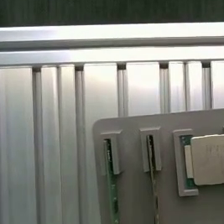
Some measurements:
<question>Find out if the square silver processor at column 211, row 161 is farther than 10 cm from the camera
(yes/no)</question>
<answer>yes</answer>
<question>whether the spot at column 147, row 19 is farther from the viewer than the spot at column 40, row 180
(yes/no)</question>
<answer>yes</answer>
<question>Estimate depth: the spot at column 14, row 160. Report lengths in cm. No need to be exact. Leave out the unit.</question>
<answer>32</answer>
